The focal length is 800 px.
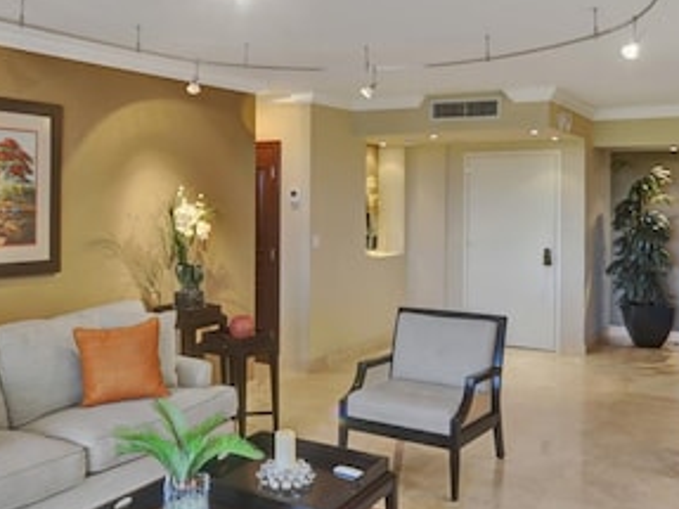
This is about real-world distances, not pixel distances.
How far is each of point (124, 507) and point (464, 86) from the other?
4.56 m

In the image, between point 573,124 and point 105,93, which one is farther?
point 573,124

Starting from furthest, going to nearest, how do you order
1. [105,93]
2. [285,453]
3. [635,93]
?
[635,93], [105,93], [285,453]

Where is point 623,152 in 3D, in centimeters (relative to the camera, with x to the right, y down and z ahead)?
(309, -114, 889)

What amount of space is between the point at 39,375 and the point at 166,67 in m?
2.26

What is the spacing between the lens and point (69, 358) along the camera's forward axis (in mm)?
3961

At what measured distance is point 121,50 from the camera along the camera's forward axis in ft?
15.5

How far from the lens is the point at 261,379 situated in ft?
22.6

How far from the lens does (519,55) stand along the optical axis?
4.98 metres

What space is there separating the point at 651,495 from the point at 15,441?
121 inches

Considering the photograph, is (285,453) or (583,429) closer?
(285,453)

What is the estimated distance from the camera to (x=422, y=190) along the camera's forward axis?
27.8ft

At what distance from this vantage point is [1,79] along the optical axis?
4.16m

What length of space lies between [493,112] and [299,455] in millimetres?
3976

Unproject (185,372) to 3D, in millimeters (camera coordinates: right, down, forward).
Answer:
(-860, 648, 4449)

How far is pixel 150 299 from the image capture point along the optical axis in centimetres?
521

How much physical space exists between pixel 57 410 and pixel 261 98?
3648 mm

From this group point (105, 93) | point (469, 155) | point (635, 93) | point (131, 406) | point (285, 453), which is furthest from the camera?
point (469, 155)

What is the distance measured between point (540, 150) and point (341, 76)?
2886 millimetres

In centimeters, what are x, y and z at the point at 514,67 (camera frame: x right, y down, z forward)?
(119, -129, 547)

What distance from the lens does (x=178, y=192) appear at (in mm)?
5359

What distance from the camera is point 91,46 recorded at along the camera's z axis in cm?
456
